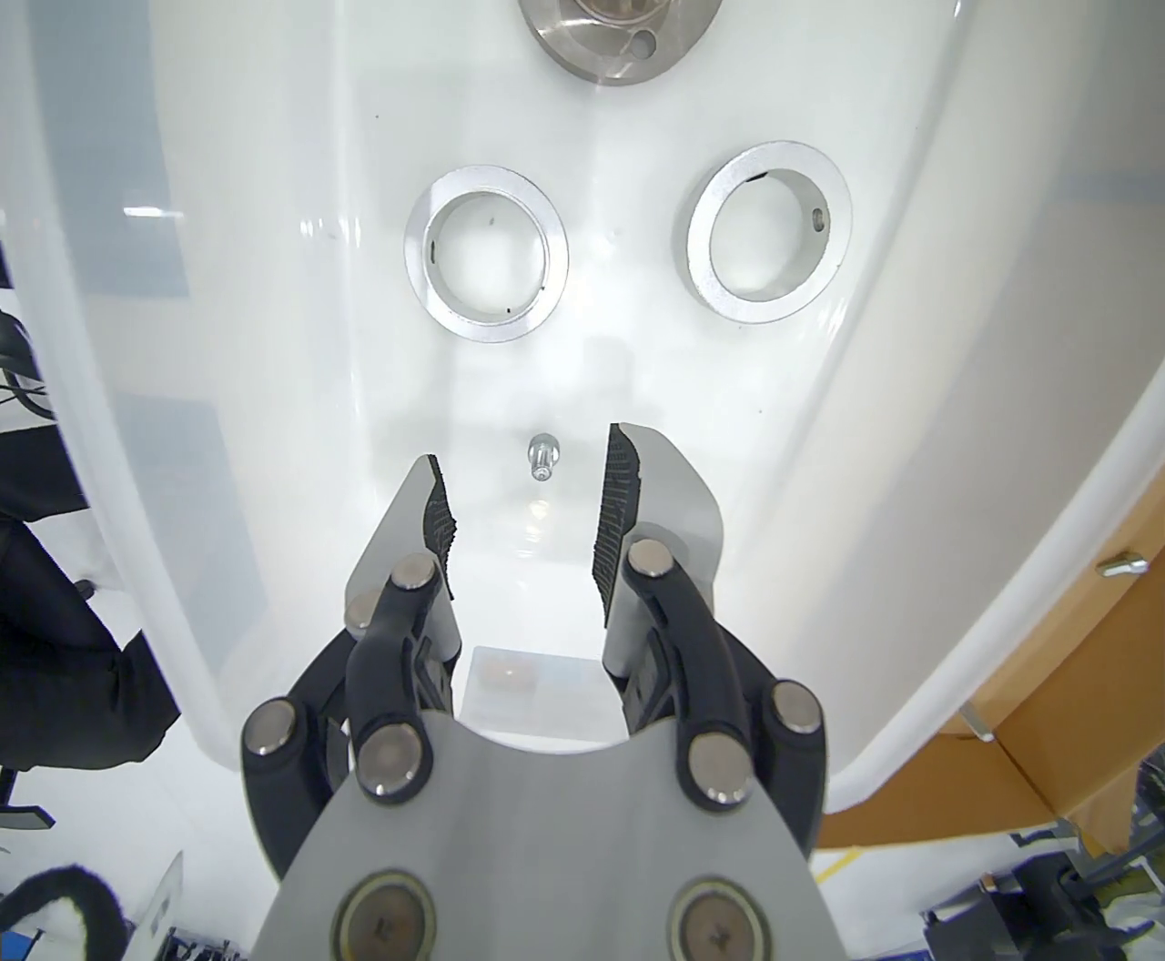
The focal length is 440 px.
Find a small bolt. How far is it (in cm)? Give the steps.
Position in the image: (541, 453)
Opposite edges: (543, 433), (543, 481)
Span in the image = 481 - 433 = 48 px
Actual span: about 1.9 cm
Depth = focal length * actual span / span in the image = 440 * 1.9 / 48 = 17.4 cm
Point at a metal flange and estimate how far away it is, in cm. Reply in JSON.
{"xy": [619, 36], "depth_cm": 10.7}
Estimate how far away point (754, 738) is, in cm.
6.6
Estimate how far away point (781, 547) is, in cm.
20.4
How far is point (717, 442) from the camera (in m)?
0.176
